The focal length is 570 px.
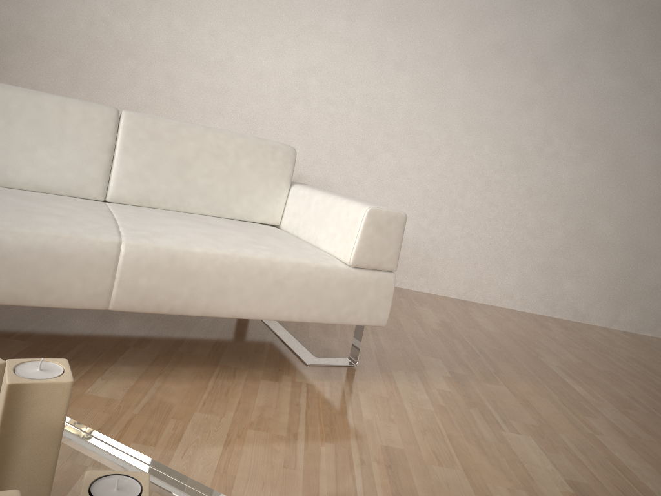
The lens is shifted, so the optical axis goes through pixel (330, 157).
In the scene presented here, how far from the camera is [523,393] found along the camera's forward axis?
2067mm

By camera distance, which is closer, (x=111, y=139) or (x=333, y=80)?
(x=111, y=139)

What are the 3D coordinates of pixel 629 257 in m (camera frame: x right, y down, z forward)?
(1.95, 0.65, 3.69)

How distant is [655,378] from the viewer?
265cm

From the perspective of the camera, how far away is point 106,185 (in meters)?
2.04

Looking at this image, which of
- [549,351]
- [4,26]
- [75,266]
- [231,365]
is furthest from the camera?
[4,26]

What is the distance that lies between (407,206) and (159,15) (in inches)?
79.5

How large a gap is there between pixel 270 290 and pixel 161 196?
679 mm

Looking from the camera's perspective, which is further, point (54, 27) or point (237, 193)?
point (54, 27)

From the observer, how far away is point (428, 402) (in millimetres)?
1802

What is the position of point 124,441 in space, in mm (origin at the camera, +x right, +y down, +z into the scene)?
(-450, 621, 1237)

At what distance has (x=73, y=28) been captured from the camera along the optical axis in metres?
3.62

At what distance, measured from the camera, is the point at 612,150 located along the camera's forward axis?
369 cm

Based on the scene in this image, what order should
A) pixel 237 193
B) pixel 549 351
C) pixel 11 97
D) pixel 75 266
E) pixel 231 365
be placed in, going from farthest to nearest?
pixel 549 351, pixel 237 193, pixel 11 97, pixel 231 365, pixel 75 266

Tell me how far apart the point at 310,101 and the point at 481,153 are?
1156 millimetres

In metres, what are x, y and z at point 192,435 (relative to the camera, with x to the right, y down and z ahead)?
(-0.32, 0.65, 1.32)

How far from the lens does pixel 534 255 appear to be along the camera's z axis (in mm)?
3671

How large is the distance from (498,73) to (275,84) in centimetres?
145

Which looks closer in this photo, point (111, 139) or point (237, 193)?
point (111, 139)

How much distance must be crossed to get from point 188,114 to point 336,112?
95cm

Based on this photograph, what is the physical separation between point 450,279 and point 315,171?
1.12 m

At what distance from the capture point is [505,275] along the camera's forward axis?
367cm

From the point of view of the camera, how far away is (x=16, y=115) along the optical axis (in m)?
1.93
